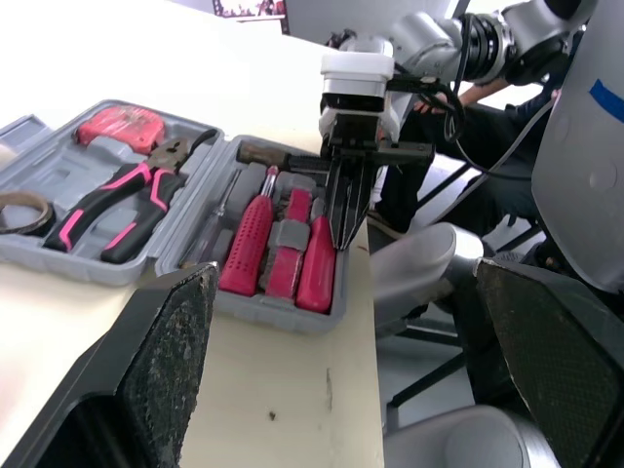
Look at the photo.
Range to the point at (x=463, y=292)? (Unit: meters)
Roughly 0.39 m.
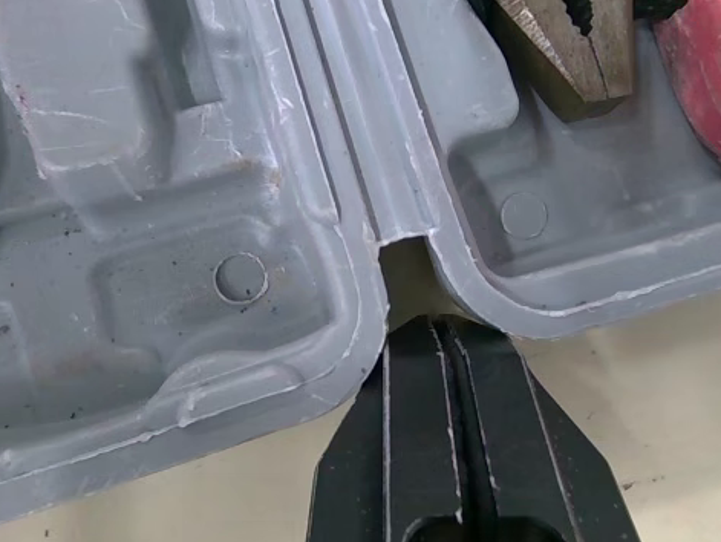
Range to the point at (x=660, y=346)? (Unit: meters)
Roughly 0.12 m.
